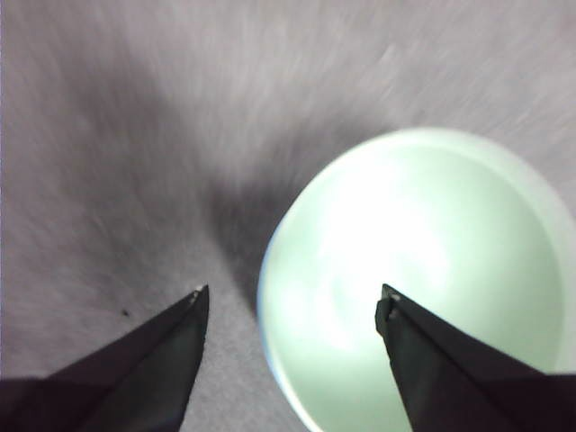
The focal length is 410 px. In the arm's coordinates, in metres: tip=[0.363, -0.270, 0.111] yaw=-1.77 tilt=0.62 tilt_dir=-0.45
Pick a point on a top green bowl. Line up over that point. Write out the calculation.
Top green bowl: at (435, 213)
Spot straight below the gripper: (276, 303)
Gap right in the picture ≈ 0.093 m
Gap up in the picture ≈ 0.050 m
Picture right, in the arm's axes = (cos(yaw), sin(yaw)) = (cos(-1.77), sin(-1.77)) = (-0.198, -0.980)
Picture up, in the arm's axes = (-sin(yaw), cos(yaw)) = (0.980, -0.198)
Move = gap right · picture right + gap up · picture up = 0.093 · (-0.198, -0.980) + 0.050 · (0.980, -0.198) = (0.031, -0.101) m
Target = tip + move = (0.363, -0.270) + (0.031, -0.101) = (0.394, -0.371) m
Length of the move = √(0.031² + (-0.101)²) = 0.106 m
Lined up already (within 0.02 m)? 0.106 ≥ 0.02, so no
